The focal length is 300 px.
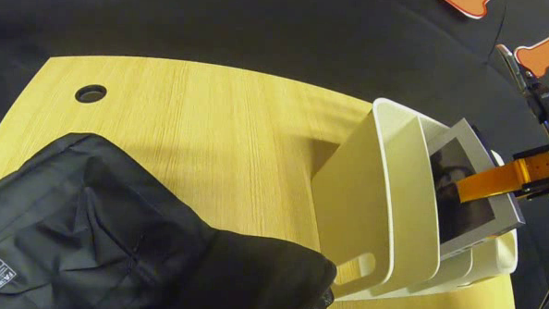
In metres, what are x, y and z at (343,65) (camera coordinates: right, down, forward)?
(0.147, -0.219, 0.591)

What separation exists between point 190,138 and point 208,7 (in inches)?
10.36

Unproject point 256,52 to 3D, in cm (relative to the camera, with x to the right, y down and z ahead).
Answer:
(-2.7, -23.3, 55.8)

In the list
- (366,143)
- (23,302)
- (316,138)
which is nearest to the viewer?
(23,302)

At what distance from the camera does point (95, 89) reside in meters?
0.452

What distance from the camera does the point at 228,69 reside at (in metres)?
0.596

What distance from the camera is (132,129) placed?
420 millimetres

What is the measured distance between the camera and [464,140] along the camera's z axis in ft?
1.169

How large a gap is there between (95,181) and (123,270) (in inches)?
4.41

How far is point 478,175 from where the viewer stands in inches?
12.81

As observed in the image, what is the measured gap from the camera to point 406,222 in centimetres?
37.2

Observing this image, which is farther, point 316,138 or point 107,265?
point 316,138

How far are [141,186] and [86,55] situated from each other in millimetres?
417

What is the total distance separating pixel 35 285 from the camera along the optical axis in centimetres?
18.7

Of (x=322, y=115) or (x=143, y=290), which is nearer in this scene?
(x=143, y=290)

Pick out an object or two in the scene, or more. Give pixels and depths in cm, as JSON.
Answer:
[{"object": "black schoolbag", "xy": [80, 261], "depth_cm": 22.4}, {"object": "book", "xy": [463, 222], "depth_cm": 33.6}, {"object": "shelf", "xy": [375, 197], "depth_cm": 32.8}]

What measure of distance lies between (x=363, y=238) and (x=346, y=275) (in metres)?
0.083

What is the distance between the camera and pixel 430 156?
0.414 m
